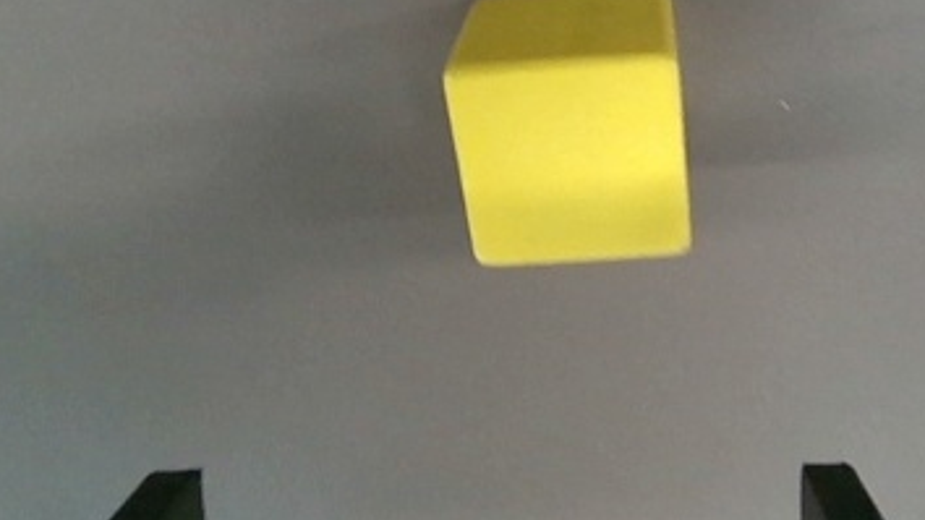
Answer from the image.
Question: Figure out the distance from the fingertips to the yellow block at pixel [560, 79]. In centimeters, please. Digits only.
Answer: 8

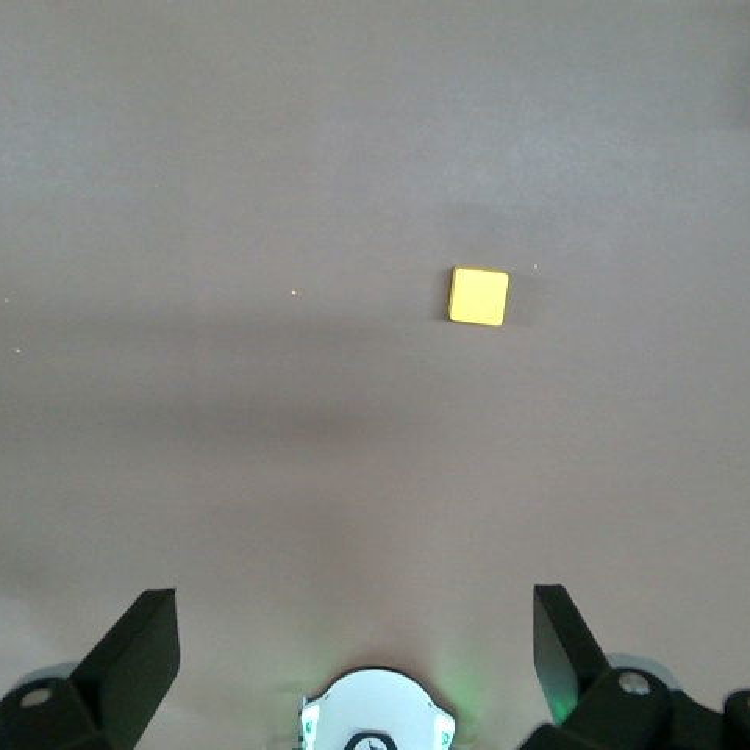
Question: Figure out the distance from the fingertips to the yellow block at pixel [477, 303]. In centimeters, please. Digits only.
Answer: 44

